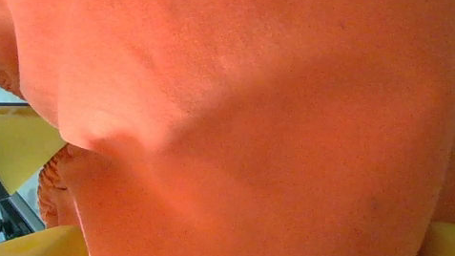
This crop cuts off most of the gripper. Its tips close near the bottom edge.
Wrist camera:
Can you tell me the distance from the gripper's fingers to the orange cloth located at (x=268, y=93)? Roughly is fine. Reply in plain English. -> My estimate: 4 centimetres.
